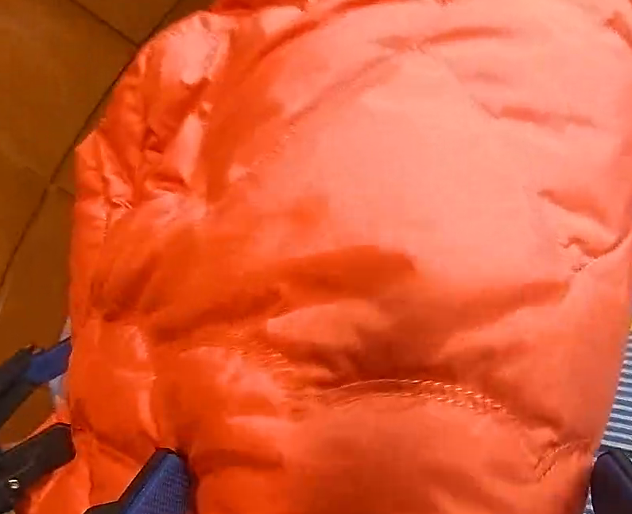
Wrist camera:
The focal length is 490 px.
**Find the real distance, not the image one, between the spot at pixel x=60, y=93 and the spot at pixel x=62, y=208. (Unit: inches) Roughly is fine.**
~10 inches.

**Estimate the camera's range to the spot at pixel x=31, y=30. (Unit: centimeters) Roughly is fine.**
~88 centimeters.

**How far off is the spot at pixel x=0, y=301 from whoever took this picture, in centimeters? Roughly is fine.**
~88 centimeters.

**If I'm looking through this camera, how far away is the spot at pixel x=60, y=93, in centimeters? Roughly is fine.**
~94 centimeters.

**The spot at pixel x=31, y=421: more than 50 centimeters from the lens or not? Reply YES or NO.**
YES.

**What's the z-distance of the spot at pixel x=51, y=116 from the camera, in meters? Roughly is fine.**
~0.93 meters.

